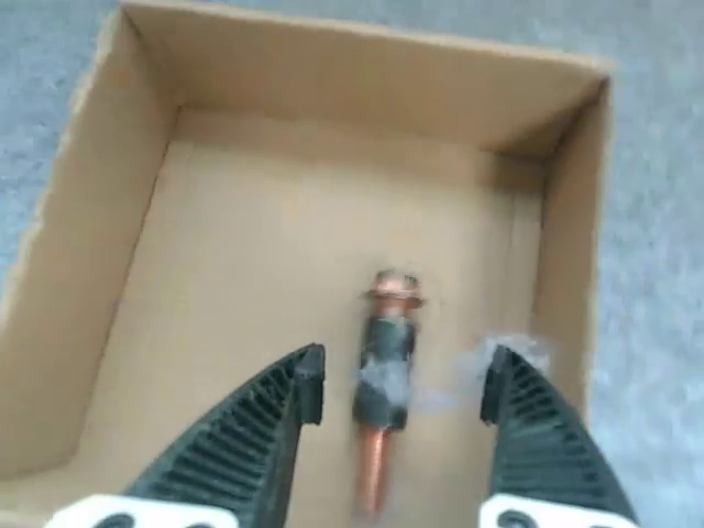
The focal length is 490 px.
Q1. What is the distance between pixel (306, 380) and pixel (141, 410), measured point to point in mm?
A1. 91 millimetres

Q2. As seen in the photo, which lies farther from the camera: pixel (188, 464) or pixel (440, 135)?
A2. pixel (440, 135)

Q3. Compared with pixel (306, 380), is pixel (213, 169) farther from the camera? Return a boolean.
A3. true

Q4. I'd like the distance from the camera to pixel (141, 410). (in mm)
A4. 169 millimetres

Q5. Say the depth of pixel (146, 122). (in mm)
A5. 176 millimetres

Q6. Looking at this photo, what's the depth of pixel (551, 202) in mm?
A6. 178 millimetres

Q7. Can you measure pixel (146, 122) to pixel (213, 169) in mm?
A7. 28 millimetres

